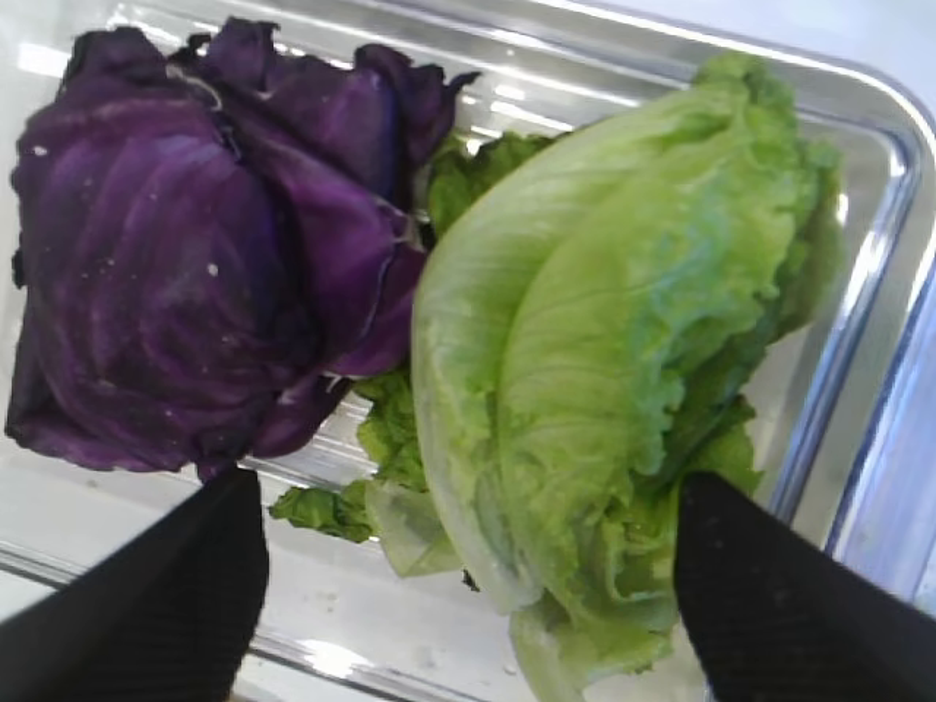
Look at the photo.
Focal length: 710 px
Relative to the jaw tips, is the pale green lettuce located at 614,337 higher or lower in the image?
higher
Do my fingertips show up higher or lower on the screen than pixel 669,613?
higher
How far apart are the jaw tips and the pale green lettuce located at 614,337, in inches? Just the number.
1.6
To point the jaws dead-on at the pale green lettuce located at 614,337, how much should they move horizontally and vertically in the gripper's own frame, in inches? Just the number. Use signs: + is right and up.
0.9, 1.2
